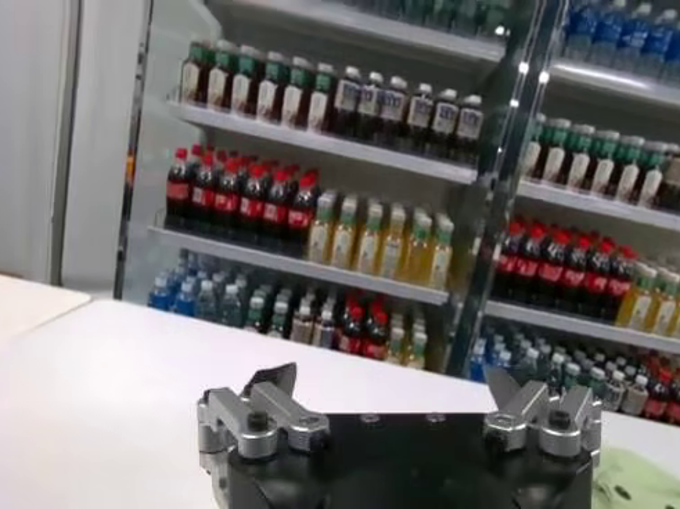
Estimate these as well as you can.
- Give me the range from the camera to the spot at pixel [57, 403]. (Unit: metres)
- 0.42m
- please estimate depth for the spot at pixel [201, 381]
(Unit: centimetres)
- 50cm
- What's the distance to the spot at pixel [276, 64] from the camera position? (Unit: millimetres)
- 1313mm
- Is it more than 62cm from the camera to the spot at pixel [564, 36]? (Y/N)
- Y
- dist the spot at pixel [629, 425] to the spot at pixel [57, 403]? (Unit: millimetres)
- 673mm
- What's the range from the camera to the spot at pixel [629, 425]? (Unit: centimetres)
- 59cm
